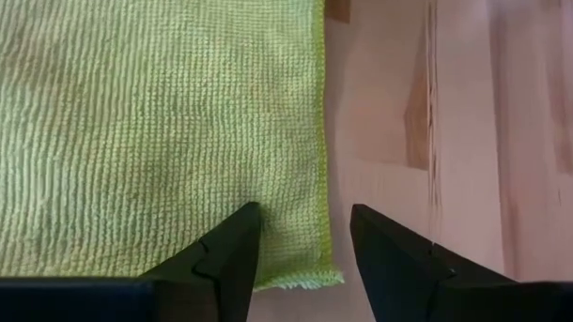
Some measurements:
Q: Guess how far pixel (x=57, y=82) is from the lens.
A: about 9.6 cm
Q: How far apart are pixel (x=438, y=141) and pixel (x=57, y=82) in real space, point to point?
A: about 15.3 cm
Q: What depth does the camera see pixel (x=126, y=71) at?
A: about 10.2 cm
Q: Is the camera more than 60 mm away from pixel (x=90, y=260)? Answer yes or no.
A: yes
